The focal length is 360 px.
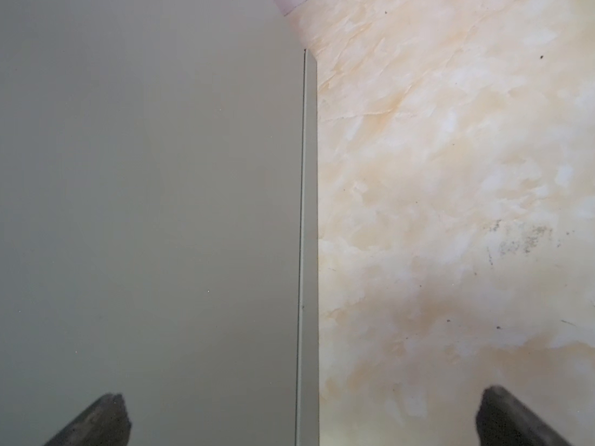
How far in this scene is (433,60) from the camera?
297mm

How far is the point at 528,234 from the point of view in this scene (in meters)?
0.20

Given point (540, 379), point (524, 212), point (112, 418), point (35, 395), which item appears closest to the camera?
point (112, 418)

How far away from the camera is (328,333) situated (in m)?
0.24

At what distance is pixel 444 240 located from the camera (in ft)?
0.74

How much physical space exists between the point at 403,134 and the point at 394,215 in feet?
0.22

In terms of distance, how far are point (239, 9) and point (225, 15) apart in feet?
0.09

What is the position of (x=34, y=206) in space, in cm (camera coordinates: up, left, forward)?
(0.6, 8.9, 12.5)

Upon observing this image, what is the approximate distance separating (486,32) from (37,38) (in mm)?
296

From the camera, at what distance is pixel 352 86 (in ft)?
1.13

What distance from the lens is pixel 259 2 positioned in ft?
1.05

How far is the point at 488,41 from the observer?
0.27 m

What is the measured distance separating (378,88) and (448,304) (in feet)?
0.63

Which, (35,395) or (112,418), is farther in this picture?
(35,395)

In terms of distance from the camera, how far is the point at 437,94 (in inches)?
10.97

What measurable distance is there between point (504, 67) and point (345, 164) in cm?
13.3

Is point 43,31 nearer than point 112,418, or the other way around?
point 112,418

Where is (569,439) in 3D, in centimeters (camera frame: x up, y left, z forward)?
(-8.4, -11.4, 15.6)

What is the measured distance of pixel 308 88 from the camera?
360 millimetres

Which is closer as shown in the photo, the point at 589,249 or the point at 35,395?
the point at 35,395

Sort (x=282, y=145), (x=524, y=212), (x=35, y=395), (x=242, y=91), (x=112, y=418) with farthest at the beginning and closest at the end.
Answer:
(x=282, y=145) → (x=242, y=91) → (x=524, y=212) → (x=35, y=395) → (x=112, y=418)

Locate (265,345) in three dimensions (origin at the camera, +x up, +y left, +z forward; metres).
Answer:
(-0.063, 0.018, 0.208)

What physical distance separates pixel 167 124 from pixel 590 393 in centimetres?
22.6
